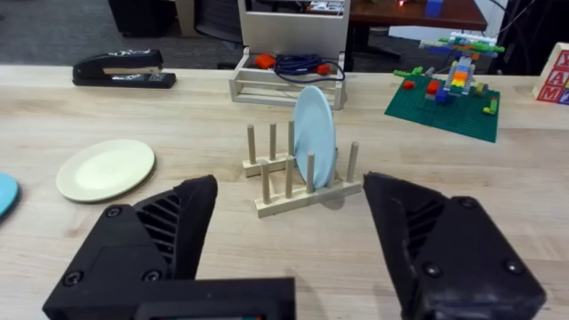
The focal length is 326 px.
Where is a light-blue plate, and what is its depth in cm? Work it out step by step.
Location: (313, 134)
Opposite edges: (315, 86), (315, 187)
Size in the image = 187 − 86 = 101 px
Physical size ≈ 11.0 cm
Distance = focal length × physical size ÷ size in the image = 326 × 11.0 ÷ 101 = 35.5 cm
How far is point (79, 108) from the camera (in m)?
0.541
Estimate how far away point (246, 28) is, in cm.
56.5
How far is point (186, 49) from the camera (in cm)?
292.7
